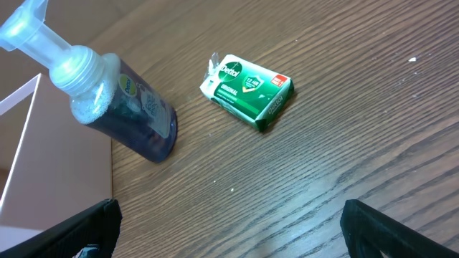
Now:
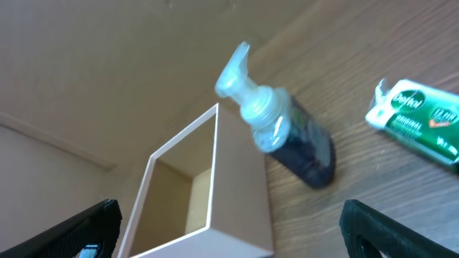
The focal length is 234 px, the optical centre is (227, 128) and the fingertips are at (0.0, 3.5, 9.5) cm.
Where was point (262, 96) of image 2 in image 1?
[75, 56]
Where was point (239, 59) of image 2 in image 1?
[36, 3]
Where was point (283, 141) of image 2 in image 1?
[104, 109]
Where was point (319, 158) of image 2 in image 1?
[156, 129]
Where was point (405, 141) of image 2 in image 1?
[227, 107]
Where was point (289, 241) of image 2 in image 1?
[130, 220]
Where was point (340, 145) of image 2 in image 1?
[182, 117]
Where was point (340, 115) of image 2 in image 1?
[185, 89]
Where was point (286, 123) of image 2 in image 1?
[109, 89]
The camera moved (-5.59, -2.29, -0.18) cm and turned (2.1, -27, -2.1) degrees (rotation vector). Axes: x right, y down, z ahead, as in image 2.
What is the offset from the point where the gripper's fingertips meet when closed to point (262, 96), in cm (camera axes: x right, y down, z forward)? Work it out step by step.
Match in image 1: (75, 56)
Lens distortion: small
Corrected for the turn = (75, 56) rotated by (-2.1, 27, 2.1) degrees = (205, 73)
Shift in x = 205 − 262 = -57 px
Pixels from centre = 205 − 227 = -22 px
Depth = (focal length × move right − pixels from centre × move ahead) / shift = (234 × (-5.59) − (-22) × (-0.18)) / (-57) = (-1308.06 − 3.96) / (-57) = -1312.02 / (-57) = 23.0 cm
Right of the camera = (x − centre x) × depth / focal length = (262 − 227) × 23.0 / 234 = 3.4 cm
Down from the camera = (y − centre y) × depth / focal length = (96 − 128) × 23.0 / 234 = -3.1 cm
Offset = (right, down, depth) − fingertips = (3.4, -3.1, 23.0) − (0.0, 3.5, 9.5) = (3.4, -6.6, 13.5) cm
Would closing now pinch that exact spot? no
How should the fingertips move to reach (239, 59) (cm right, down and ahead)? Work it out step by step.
Match in image 1: (36, 3)
Lens distortion: small
Corrected for the turn = (36, 3) rotated by (-2.1, 27, 2.1) degrees = (181, 34)
Shift in x = 181 − 239 = -58 px
Pixels from centre = 181 − 227 = -46 px
Depth = (focal length × move right − pixels from centre × move ahead) / shift = (234 × (-5.59) − (-46) × (-0.18)) / (-58) = (-1308.06 − 8.28) / (-58) = -1316.34 / (-58) = 22.7 cm
Right of the camera = (x − centre x) × depth / focal length = (239 − 227) × 22.7 / 234 = 1.2 cm
Down from the camera = (y − centre y) × depth / focal length = (59 − 128) × 22.7 / 234 = -6.7 cm
Offset = (right, down, depth) − fingertips = (1.2, -6.7, 22.7) − (0.0, 3.5, 9.5) = (1.2, -10.2, 13.2) cm
Would closing now pinch that exact spot? no
